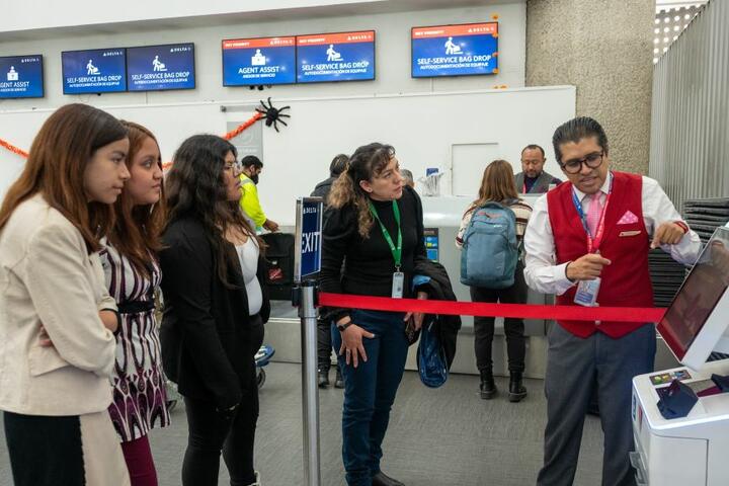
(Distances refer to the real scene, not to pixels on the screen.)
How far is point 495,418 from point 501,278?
0.84 m

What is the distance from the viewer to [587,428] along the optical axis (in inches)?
130

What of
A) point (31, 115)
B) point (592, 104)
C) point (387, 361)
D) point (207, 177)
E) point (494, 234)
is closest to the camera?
point (207, 177)

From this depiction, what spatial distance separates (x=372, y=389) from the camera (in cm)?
234

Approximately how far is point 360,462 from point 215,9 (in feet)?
25.6

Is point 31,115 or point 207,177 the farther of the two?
point 31,115

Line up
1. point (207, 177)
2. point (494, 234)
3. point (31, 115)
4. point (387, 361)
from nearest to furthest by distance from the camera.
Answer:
point (207, 177) < point (387, 361) < point (494, 234) < point (31, 115)

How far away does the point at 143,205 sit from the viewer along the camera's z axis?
5.81 ft

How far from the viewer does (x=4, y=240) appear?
127 cm

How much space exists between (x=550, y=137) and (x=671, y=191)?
2.14 m

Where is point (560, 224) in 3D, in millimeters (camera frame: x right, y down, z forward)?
(653, -62, 1960)

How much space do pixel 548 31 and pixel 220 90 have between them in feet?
16.0

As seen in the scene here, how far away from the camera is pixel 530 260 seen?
204 centimetres

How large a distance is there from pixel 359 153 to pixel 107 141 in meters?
1.07

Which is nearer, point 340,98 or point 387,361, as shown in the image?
point 387,361

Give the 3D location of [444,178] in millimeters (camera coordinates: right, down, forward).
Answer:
(1046, -836, 7641)

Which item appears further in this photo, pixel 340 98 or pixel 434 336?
pixel 340 98

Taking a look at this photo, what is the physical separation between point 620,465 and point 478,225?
6.28 feet

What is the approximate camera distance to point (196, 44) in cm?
913

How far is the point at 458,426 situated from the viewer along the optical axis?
3.33m

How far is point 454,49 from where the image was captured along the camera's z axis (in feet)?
26.6

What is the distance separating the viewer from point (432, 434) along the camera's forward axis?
3.22 metres

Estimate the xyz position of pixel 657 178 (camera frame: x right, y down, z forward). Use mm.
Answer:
(3144, -690, 6305)
